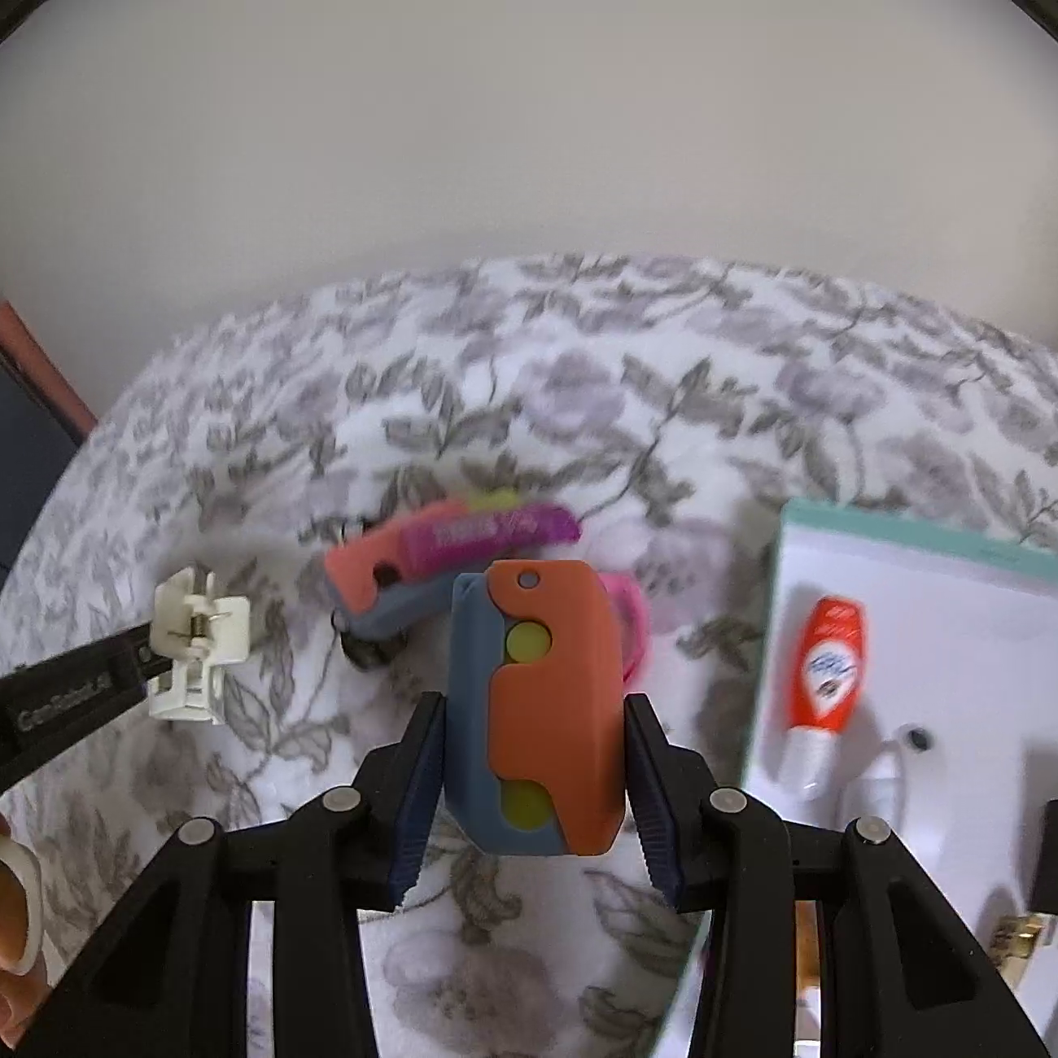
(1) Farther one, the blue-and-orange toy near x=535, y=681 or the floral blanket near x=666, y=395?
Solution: the floral blanket
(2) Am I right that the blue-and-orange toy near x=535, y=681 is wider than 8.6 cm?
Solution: no
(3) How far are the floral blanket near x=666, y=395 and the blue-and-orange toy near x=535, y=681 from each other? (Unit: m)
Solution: 0.210 m
